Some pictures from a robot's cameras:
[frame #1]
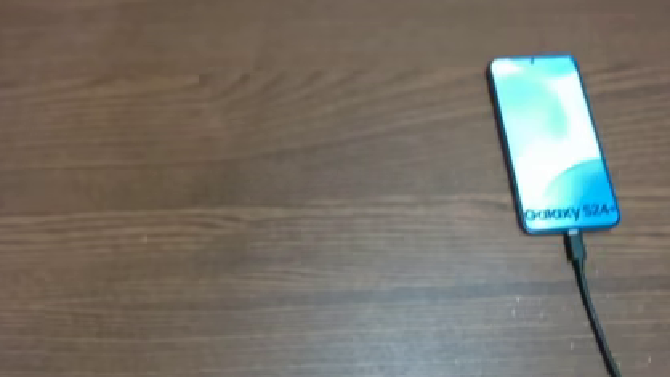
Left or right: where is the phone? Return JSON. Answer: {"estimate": "right"}
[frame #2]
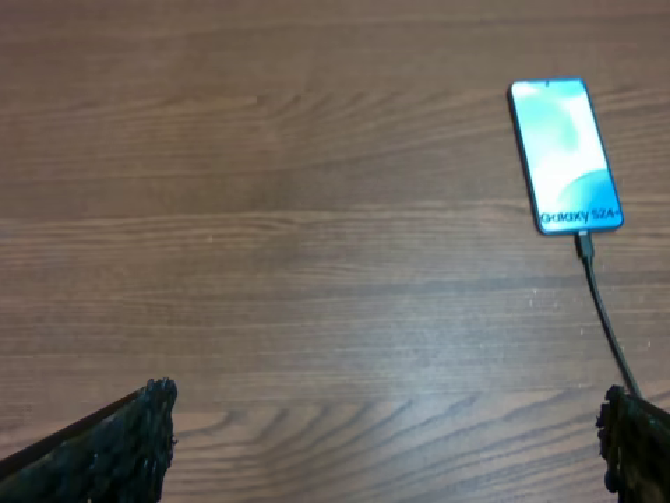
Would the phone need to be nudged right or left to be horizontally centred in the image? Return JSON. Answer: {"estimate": "left"}
